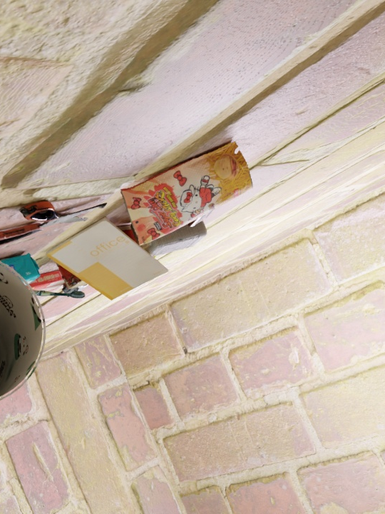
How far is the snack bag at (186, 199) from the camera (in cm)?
107.4
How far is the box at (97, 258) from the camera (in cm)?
133.4
